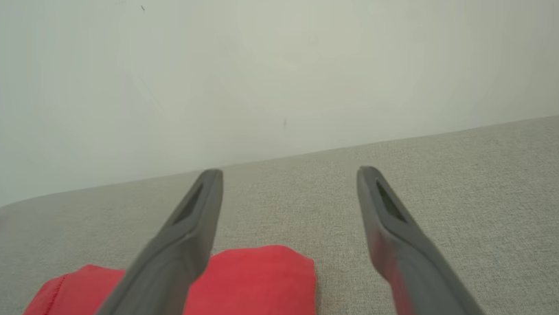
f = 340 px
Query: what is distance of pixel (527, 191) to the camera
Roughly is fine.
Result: approx. 27 centimetres
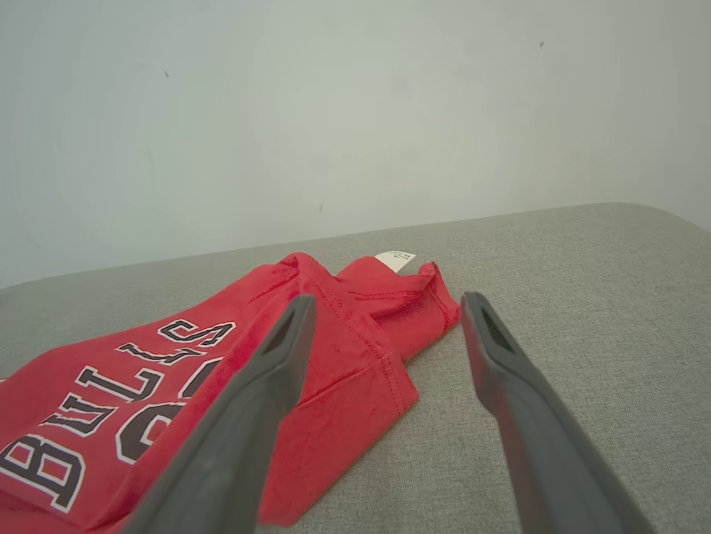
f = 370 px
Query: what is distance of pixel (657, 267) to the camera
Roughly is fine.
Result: approx. 29 centimetres
